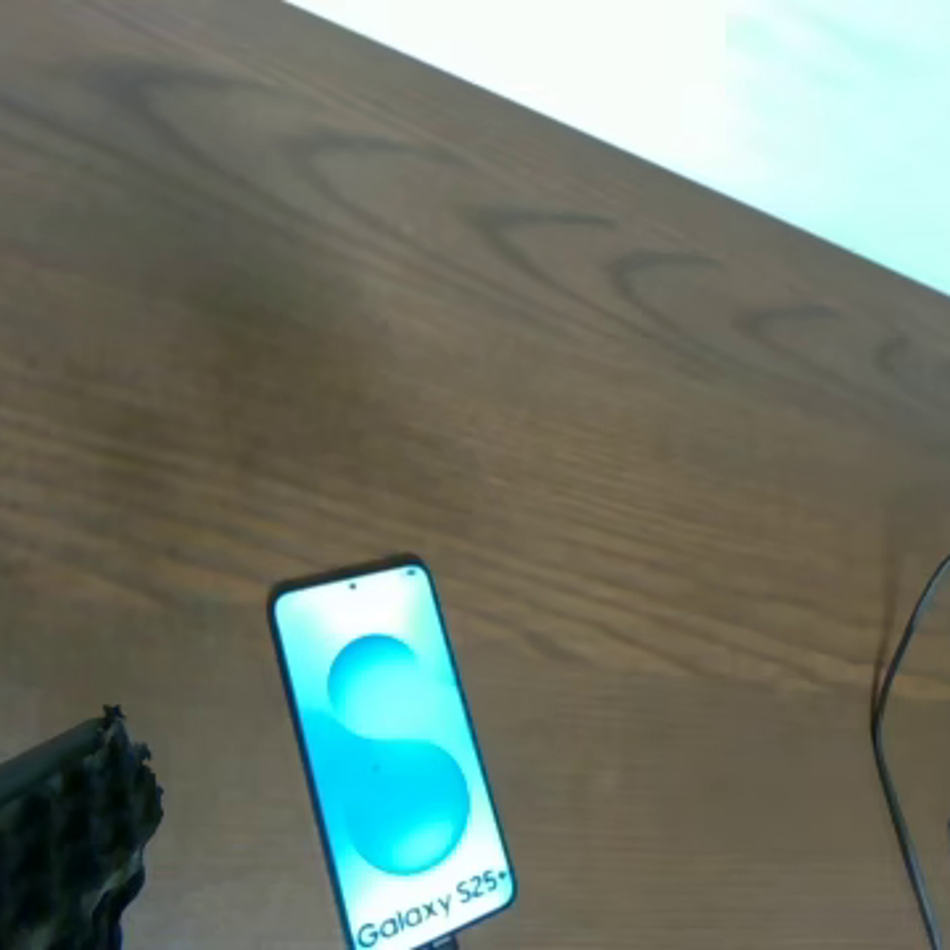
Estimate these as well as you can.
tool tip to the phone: 296 mm
